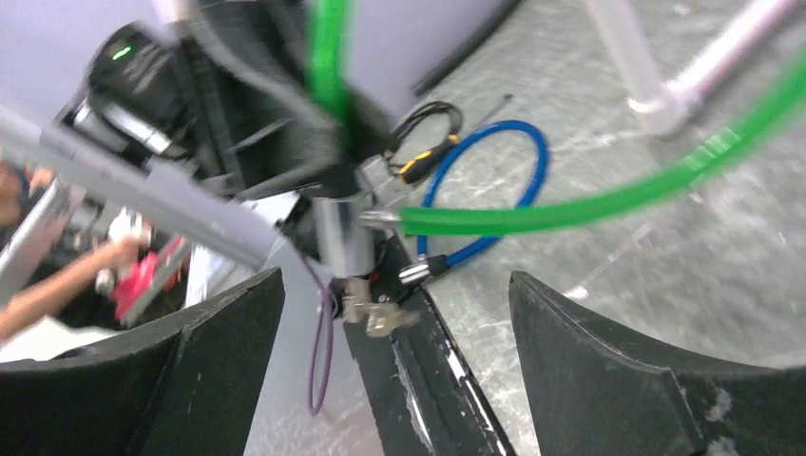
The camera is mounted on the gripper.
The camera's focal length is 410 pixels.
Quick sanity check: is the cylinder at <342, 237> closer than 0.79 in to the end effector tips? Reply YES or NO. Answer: NO
